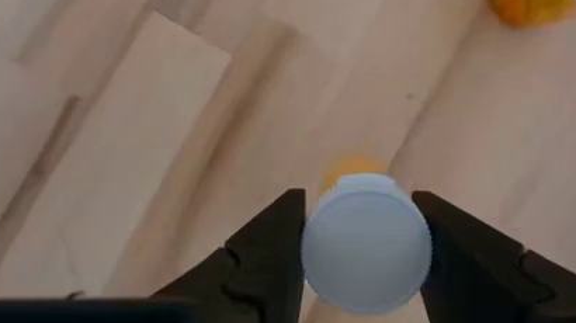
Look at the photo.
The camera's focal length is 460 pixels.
The white cap located at x=367, y=236 — how wide is it in reality?
Answer:
3 centimetres
i need the depth for the white cap located at x=367, y=236
Answer:
9 centimetres
